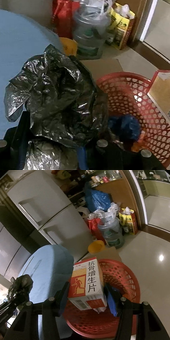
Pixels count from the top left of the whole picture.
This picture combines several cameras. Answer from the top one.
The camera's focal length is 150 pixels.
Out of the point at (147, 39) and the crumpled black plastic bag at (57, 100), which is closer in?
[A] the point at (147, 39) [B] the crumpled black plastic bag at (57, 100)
[B]
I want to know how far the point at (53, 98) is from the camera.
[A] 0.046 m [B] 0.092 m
[B]
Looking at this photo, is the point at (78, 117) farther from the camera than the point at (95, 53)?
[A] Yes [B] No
[B]
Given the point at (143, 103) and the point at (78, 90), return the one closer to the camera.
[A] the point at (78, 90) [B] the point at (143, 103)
[A]
